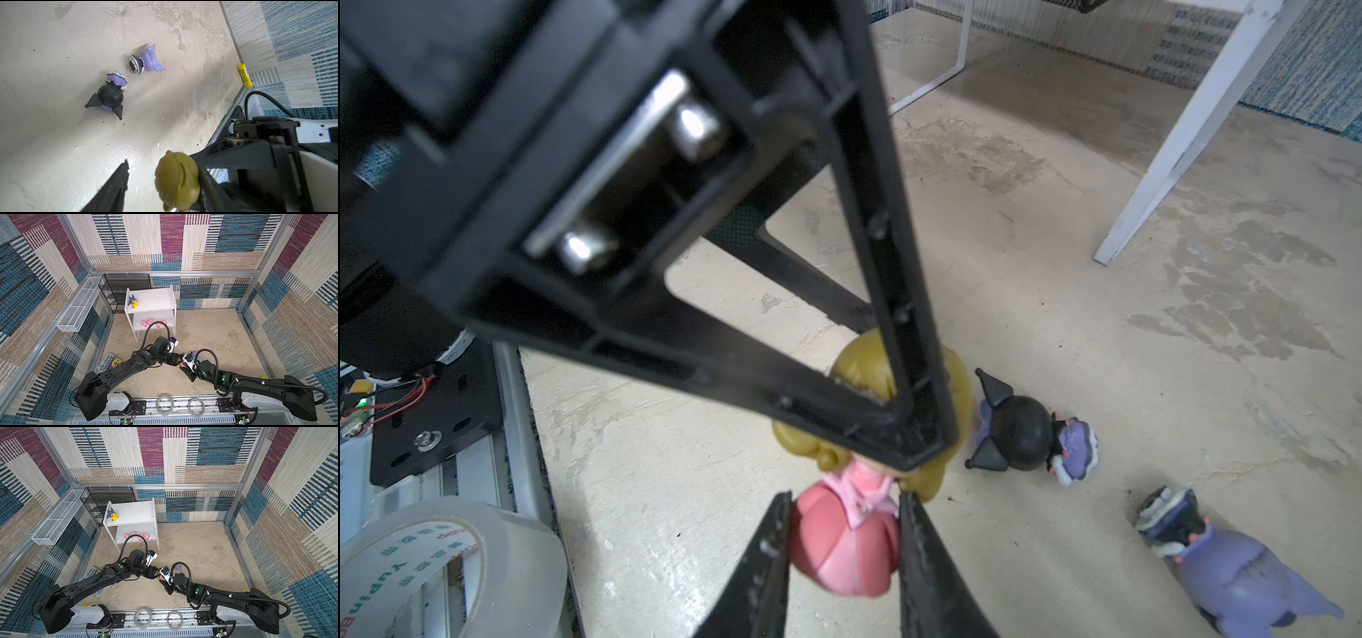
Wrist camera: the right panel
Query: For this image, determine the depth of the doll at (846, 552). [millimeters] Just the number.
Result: 77
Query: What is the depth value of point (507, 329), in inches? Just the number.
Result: 1.8
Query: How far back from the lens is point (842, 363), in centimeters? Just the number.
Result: 8.1
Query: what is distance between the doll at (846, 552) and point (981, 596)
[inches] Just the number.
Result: 5.8
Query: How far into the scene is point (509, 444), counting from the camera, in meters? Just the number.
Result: 0.243
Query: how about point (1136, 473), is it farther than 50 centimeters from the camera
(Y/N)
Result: N
